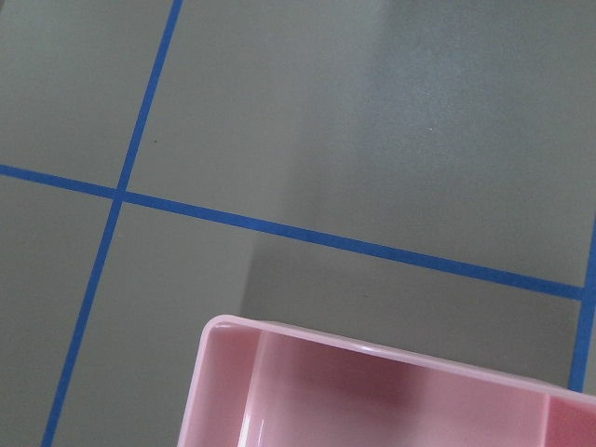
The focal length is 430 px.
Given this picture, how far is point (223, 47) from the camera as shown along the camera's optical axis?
0.41 m

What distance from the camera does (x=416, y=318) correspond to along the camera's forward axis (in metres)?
0.34

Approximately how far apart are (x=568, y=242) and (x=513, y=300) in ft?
0.20

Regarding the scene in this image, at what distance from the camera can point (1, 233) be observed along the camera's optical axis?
424mm

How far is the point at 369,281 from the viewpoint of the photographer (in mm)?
353

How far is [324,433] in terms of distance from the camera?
33.8 cm

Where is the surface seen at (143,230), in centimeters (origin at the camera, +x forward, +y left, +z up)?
(39.7, 14.3, -0.8)

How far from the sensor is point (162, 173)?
40.2cm

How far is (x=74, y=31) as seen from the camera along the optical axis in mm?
446

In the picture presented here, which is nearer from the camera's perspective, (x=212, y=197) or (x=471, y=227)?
(x=471, y=227)

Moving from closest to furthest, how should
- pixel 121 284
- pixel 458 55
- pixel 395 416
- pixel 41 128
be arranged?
pixel 395 416 → pixel 458 55 → pixel 121 284 → pixel 41 128

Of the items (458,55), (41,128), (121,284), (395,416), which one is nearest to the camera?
(395,416)

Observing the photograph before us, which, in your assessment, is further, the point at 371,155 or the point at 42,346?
the point at 42,346

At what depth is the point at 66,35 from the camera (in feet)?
1.47

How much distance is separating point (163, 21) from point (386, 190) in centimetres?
27.9

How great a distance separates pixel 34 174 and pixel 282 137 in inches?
9.96

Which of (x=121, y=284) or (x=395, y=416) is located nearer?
(x=395, y=416)

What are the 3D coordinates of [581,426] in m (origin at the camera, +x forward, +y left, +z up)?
(0.272, -0.179, -0.130)

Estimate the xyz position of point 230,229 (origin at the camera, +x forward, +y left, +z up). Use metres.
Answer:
(0.382, 0.061, -0.007)

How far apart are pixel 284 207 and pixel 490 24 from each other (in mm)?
235

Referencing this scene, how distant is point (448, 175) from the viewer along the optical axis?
35.4 centimetres

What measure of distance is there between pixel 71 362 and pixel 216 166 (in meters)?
0.22

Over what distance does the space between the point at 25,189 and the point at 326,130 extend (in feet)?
0.99
